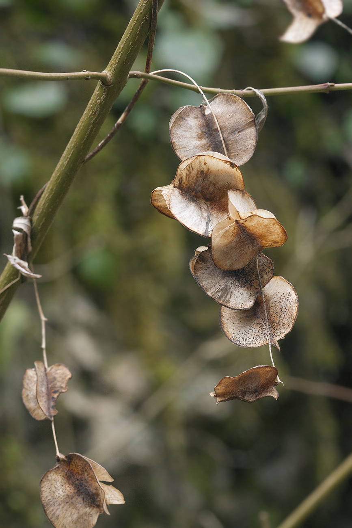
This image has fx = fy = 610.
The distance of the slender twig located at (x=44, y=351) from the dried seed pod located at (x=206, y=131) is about 83 millimeters.
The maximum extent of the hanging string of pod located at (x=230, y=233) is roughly 83 millimeters.
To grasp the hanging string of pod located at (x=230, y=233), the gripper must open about 29 millimeters.
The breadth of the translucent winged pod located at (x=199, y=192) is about 21 millimeters.
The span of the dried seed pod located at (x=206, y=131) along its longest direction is 23 millimeters.
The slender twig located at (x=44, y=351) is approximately 1 millimeter in width.
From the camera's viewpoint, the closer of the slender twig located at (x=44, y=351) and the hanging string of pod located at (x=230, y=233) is the hanging string of pod.
